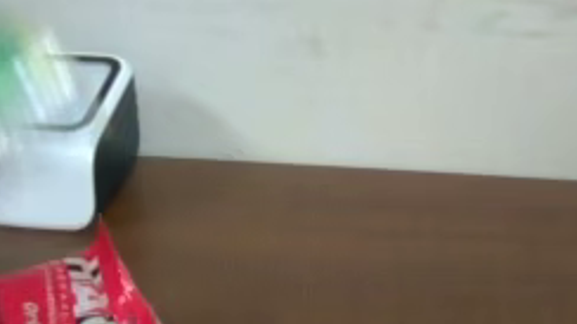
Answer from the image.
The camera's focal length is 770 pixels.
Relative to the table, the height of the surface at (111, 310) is 4.5 cm.
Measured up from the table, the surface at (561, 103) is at 6.3 cm.
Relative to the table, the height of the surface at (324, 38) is 10.4 cm.
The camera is 25.0 cm above the table.
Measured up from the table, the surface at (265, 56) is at 8.8 cm.
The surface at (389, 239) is 0.0 cm above the table.
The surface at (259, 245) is 0.0 cm above the table.
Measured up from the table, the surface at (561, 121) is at 4.9 cm.
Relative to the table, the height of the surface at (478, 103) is 5.9 cm.
